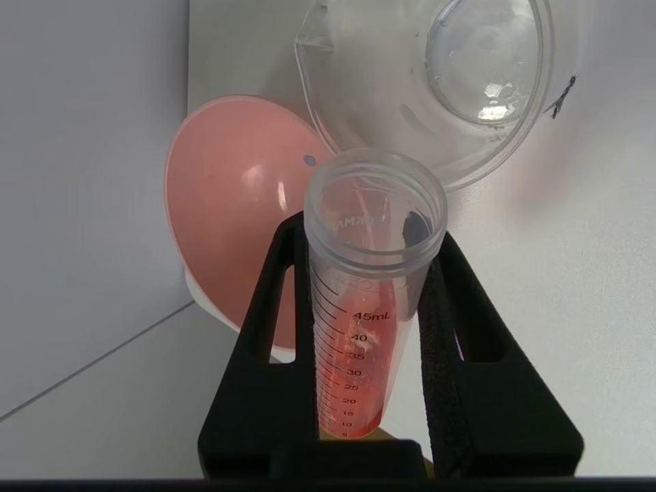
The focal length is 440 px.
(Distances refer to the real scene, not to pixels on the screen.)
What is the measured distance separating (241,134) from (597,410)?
10.53 inches

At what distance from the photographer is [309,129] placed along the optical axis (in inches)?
7.77

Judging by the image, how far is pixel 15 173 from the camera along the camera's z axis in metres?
0.255

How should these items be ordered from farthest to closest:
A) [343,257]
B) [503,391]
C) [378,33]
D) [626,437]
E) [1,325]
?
[1,325], [626,437], [378,33], [343,257], [503,391]

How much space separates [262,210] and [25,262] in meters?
0.158

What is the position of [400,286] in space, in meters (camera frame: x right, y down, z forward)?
(0.017, 0.009, 0.104)

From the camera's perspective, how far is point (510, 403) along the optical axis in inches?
2.76

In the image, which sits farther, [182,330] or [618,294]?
[182,330]

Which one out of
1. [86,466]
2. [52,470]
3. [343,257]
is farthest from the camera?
[86,466]

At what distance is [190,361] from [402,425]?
0.259 m

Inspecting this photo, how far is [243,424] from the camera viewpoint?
2.69 inches

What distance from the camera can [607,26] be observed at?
0.191 meters

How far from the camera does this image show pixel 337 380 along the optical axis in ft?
0.436

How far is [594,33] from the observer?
195 mm

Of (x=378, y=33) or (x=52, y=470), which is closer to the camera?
(x=378, y=33)

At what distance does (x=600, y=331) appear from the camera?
0.242 m

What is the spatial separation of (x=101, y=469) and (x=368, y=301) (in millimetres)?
456

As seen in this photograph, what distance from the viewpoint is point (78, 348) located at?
1.154 ft

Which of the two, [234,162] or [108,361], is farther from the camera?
[108,361]

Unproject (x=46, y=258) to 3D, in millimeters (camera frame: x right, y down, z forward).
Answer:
(-192, 9, 296)

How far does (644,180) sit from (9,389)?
0.412 metres

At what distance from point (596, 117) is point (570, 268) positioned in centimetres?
8.0

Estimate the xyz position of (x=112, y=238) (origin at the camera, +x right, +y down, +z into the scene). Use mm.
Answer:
(-166, -6, 336)
